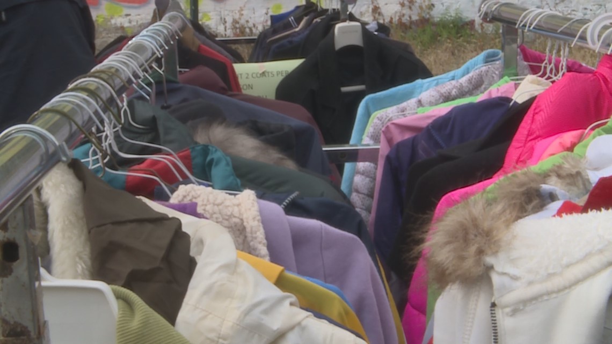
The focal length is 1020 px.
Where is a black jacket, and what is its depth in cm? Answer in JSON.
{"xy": [448, 181], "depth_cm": 199.7}
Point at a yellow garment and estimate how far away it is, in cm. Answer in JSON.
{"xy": [307, 294], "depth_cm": 158.6}
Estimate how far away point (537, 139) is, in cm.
189.4
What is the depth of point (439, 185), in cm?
200.4
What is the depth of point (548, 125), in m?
1.897
